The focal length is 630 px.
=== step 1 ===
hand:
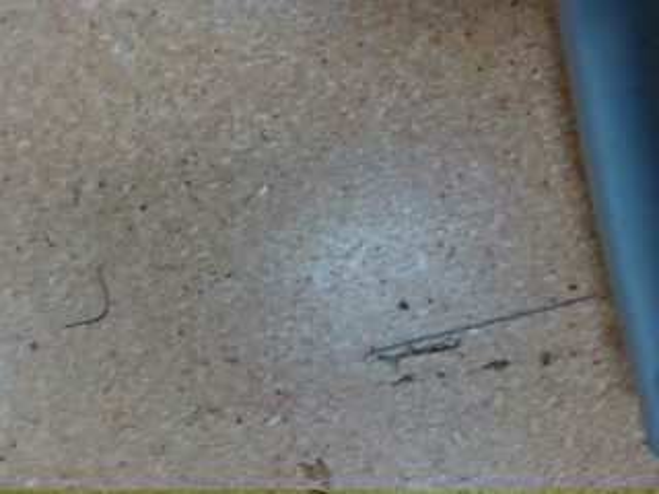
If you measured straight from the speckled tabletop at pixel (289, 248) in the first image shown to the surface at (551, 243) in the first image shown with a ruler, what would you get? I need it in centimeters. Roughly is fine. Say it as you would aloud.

seven centimetres

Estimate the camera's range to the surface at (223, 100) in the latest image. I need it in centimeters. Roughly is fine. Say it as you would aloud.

sixteen centimetres

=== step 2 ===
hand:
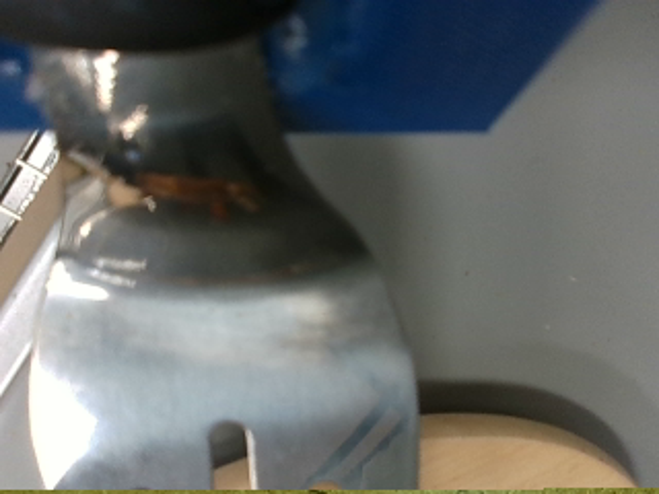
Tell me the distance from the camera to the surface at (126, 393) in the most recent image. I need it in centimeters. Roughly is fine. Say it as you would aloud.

eight centimetres

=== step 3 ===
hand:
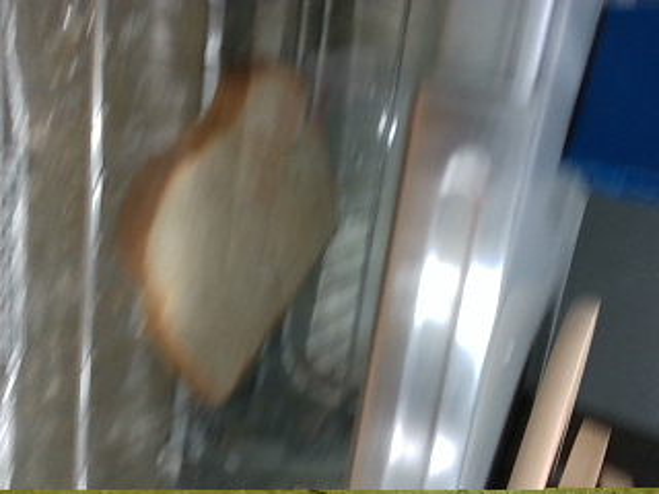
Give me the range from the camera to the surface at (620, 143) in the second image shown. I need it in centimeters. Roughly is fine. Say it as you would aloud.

thirteen centimetres

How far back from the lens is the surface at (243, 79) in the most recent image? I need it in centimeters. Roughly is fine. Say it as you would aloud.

twenty-one centimetres

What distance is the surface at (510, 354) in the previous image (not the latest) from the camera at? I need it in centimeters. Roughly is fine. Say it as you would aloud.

fourteen centimetres

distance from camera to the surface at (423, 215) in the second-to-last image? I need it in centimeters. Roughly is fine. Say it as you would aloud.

thirteen centimetres

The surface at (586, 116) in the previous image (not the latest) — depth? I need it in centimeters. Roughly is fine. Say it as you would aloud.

thirteen centimetres

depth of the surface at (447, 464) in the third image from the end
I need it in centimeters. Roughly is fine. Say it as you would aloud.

seventeen centimetres

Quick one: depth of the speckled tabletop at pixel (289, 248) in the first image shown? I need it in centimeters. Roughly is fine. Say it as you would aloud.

seventeen centimetres

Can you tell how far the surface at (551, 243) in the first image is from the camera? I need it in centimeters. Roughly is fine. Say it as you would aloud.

sixteen centimetres

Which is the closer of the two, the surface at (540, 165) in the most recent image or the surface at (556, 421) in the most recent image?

the surface at (540, 165) in the most recent image

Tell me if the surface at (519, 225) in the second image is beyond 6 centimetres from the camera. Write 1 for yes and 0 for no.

1

